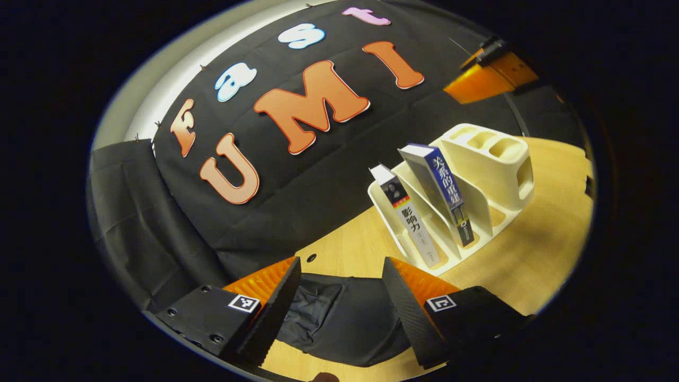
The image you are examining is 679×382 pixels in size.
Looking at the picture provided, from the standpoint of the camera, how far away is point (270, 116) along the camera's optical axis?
55.6 centimetres

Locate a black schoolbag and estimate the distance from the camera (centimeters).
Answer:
(340, 318), 27.4 centimeters

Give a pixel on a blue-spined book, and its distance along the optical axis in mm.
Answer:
(443, 194), 240 mm

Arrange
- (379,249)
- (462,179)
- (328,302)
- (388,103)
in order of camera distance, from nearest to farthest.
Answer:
1. (462,179)
2. (328,302)
3. (379,249)
4. (388,103)

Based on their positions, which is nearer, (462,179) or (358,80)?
(462,179)

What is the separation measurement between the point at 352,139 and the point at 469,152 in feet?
1.360

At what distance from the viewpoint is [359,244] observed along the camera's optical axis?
546mm

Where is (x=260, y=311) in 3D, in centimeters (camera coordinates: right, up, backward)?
(-4.1, -7.0, -6.2)

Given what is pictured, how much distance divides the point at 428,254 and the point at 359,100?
58.7cm

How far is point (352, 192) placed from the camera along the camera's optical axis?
0.696m

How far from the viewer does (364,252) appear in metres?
0.498

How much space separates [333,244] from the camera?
663 mm

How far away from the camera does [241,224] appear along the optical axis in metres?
0.759

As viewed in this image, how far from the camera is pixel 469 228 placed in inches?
9.94

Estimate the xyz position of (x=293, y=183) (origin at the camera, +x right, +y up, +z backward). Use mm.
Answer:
(-185, 48, -673)

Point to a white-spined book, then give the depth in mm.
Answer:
(411, 223), 253 mm

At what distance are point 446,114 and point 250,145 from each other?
84.7 centimetres

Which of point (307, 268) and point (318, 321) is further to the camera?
point (307, 268)

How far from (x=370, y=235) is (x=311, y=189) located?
12.24 inches

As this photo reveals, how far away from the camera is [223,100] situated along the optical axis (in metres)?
0.518

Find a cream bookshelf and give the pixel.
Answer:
(493, 158)

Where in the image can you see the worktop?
[536,254]
